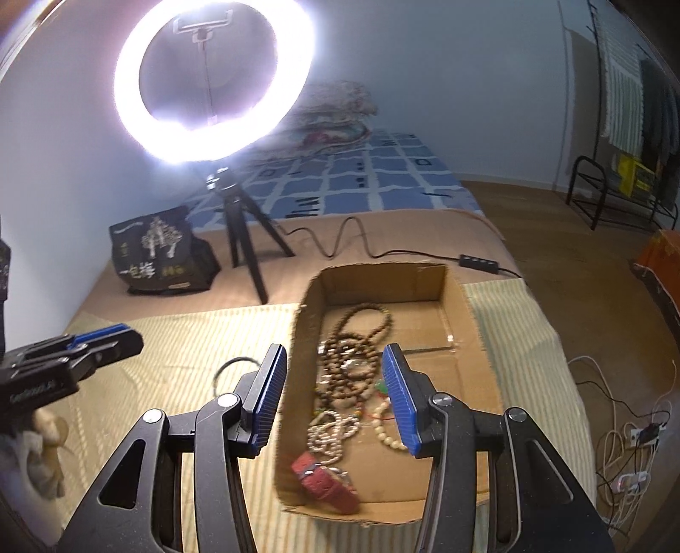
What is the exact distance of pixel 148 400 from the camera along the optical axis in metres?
0.260

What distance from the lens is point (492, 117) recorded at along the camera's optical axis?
114.2cm

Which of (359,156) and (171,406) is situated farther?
(359,156)

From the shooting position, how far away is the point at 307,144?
0.988m

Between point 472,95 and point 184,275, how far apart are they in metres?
1.669

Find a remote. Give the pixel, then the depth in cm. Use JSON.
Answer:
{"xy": [477, 262], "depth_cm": 36.8}

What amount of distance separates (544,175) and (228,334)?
207.1 centimetres

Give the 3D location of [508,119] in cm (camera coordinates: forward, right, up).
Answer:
(112.1, 108.5, 101.7)

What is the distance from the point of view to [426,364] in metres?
0.263

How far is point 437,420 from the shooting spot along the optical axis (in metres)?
0.071

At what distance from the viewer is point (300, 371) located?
0.790 ft

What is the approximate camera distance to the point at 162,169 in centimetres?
75.9

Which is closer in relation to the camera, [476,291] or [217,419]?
[217,419]

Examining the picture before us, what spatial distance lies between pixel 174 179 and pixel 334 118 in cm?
68.1

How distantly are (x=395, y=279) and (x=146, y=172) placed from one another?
0.900m

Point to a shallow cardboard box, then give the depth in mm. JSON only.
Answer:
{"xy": [469, 306], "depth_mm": 240}

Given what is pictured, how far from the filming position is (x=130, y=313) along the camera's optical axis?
39.5 cm

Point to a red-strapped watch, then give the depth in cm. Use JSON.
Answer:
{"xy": [324, 480], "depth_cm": 14.4}

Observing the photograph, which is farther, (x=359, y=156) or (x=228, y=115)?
(x=359, y=156)

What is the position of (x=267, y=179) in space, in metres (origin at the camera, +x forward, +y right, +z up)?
(0.853, -0.237, 0.366)
